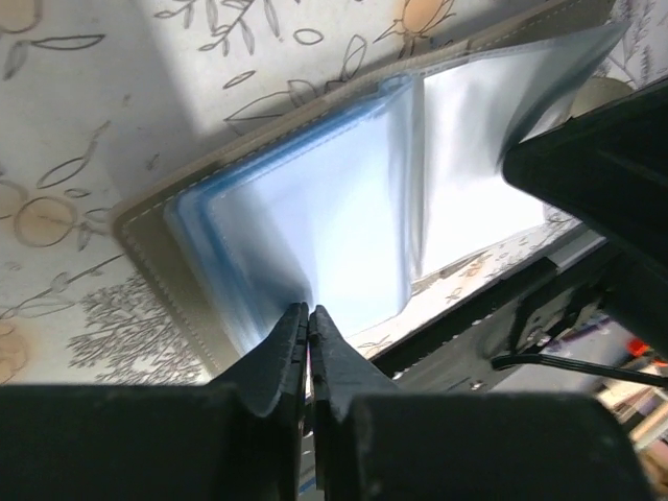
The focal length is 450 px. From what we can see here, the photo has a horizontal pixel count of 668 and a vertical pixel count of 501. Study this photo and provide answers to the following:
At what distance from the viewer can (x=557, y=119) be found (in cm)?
17.1

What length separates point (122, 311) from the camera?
4.69 inches

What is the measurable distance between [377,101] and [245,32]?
37 mm

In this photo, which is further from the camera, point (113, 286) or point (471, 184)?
point (471, 184)

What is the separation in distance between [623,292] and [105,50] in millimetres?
330

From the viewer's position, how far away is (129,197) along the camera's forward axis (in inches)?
3.95

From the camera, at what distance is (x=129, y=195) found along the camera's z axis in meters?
0.100

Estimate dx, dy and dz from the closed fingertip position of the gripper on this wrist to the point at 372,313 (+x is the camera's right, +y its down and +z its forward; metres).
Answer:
(0.024, 0.004, 0.022)

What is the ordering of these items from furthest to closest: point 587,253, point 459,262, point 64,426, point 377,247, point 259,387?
point 587,253 > point 459,262 > point 377,247 > point 259,387 > point 64,426

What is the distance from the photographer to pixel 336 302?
0.502 ft

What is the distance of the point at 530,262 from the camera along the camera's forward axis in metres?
0.263

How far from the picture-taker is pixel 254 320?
13.4 cm

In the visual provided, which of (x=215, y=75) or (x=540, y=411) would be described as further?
(x=215, y=75)

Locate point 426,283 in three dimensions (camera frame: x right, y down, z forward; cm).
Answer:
(4.1, 1.5, 20.2)

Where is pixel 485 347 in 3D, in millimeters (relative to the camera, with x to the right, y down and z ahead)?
(97, 62, 292)

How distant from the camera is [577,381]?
1.745 feet

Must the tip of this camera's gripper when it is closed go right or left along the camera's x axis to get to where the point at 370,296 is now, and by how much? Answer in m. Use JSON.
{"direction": "right", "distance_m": 0.022}

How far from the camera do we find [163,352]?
0.449ft

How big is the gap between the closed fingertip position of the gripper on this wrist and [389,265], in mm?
34

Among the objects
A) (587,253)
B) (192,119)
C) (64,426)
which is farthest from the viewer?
(587,253)

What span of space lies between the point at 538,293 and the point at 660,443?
4.398 m

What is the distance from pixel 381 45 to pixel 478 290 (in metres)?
0.169

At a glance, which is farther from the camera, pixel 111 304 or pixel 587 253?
pixel 587 253

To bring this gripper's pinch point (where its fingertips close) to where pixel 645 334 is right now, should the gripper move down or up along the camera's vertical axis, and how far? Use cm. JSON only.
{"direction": "down", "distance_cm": 3.4}

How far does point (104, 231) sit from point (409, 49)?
0.295 ft

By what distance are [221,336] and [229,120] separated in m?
0.071

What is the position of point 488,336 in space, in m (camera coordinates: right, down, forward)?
(0.096, 0.054, 0.283)
